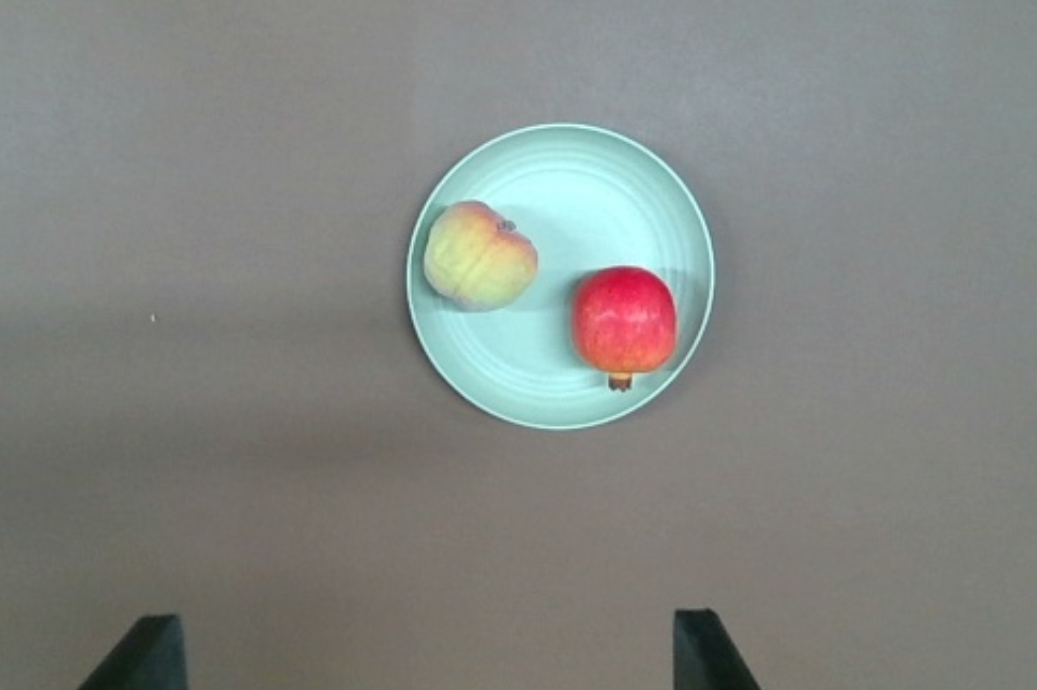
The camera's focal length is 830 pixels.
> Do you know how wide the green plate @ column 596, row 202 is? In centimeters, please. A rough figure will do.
23 cm
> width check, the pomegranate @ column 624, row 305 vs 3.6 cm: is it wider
Yes
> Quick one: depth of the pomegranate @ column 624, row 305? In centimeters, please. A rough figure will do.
55 cm
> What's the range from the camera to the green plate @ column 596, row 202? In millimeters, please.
616 mm
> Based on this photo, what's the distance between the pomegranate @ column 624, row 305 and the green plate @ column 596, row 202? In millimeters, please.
100 mm
